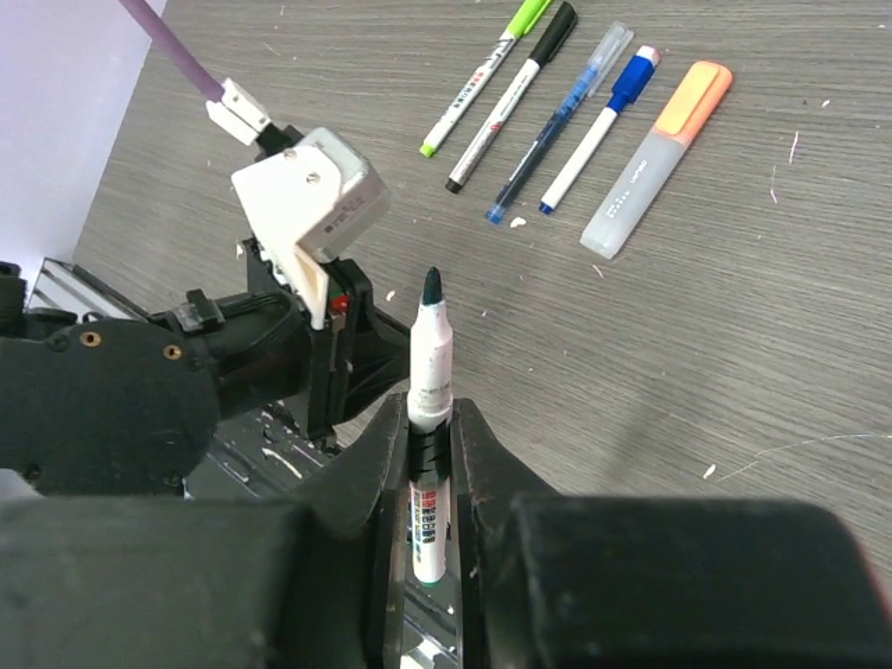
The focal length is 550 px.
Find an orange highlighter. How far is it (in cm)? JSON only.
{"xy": [655, 156], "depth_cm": 30.0}
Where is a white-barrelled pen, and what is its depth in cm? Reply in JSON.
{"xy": [429, 356], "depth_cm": 10.6}
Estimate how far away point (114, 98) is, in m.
0.699
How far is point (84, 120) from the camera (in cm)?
68.9
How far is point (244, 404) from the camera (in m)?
0.241
